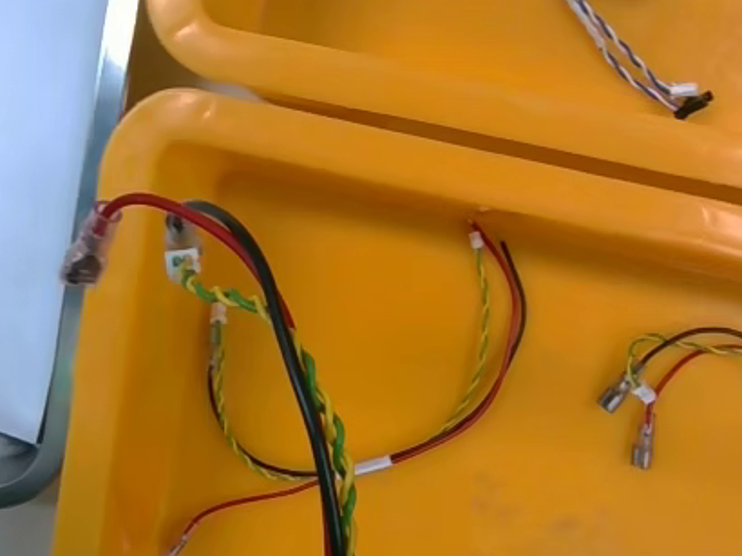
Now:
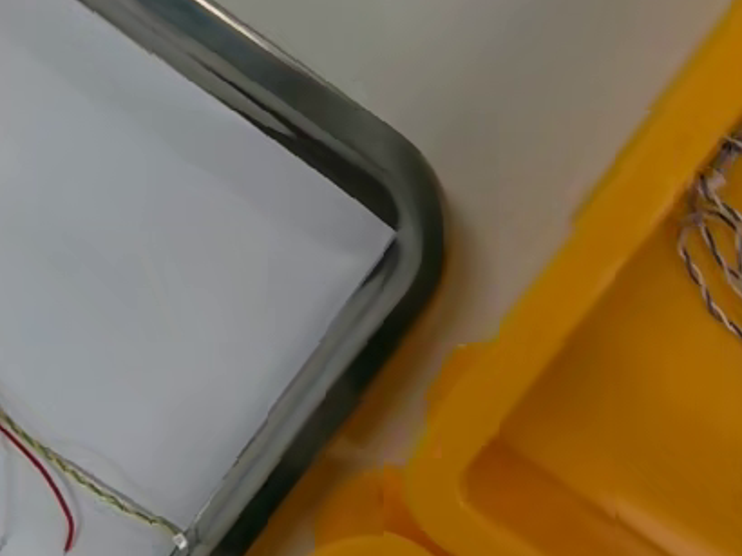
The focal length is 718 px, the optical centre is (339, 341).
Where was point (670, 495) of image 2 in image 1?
[479, 40]
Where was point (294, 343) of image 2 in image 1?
[84, 50]
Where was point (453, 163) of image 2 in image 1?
out of view
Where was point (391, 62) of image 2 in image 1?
out of view
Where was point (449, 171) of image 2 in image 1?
out of view
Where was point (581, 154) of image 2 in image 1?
out of view
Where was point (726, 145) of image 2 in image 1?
out of view
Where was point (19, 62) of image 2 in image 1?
out of view
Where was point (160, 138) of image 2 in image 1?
out of view
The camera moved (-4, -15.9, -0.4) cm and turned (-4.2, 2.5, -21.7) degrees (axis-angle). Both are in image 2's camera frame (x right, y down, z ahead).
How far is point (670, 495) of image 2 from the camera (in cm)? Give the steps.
In image 1: (479, 40)
Lens distortion: small
Corrected for the turn = (479, 40) rotated by (4.2, -2.5, 21.7) degrees = (564, 51)
Parallax in y = 51 - 495 = -444 px
Pixels from centre = 51 - 341 = -290 px
Depth = (focal length × move down - pixels from centre × move ahead) / parallax = (718 × (-15.9) - (-290) × (-0.4)) / (-444) = (-11416.2 - 116) / (-444) = -11532.2 / (-444) = 26.0 cm
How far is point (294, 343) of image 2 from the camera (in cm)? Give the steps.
In image 1: (84, 50)
Lens distortion: small
Corrected for the turn = (84, 50) rotated by (4.2, -2.5, 21.7) degrees = (182, -101)
Parallax in y = -101 - 343 = -444 px
Pixels from centre = -101 - 341 = -442 px
Depth = (focal length × move down - pixels from centre × move ahead) / parallax = (718 × (-15.9) - (-442) × (-0.4)) / (-444) = (-11416.2 - 176.8) / (-444) = -11593 / (-444) = 26.1 cm
